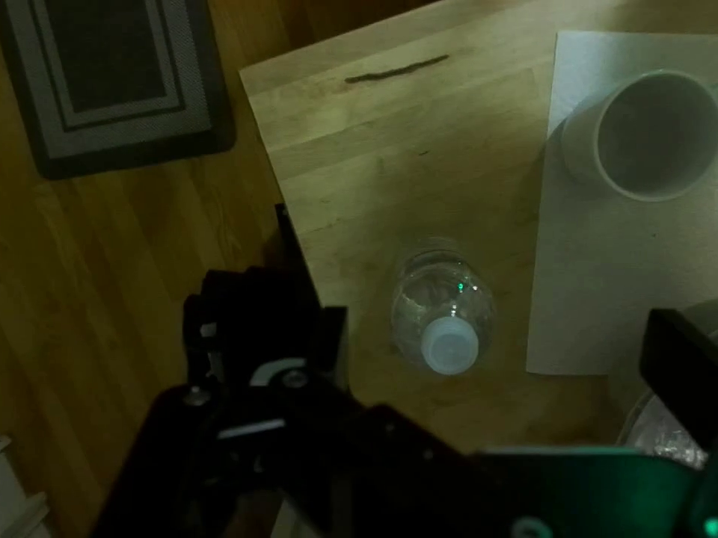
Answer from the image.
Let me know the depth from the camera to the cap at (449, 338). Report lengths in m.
0.266
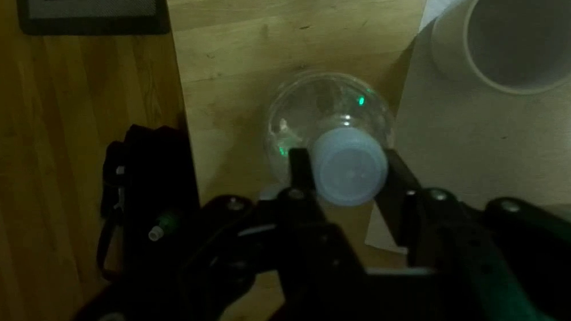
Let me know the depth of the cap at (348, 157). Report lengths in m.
0.146
